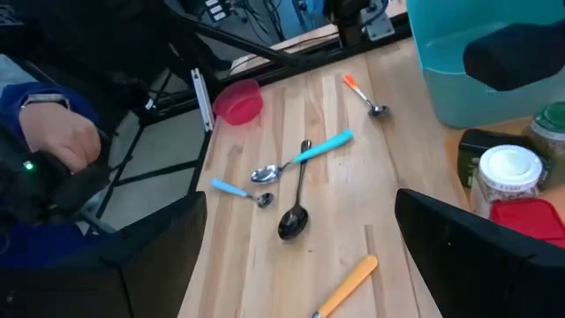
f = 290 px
- gripper-frame offset to the red-lidded box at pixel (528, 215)?
[A] left by 8.1 inches; down by 3.2 inches; forward by 4.8 inches
[B] left by 8.1 inches; up by 3.2 inches; forward by 4.8 inches
[C] right by 8.1 inches; down by 3.2 inches; forward by 4.8 inches
[D] right by 8.1 inches; up by 3.2 inches; forward by 4.8 inches
- C
- How far do the arm's fingertips sit from the white-lidded jar?
[A] 16.4 inches
[B] 9.5 inches
- B
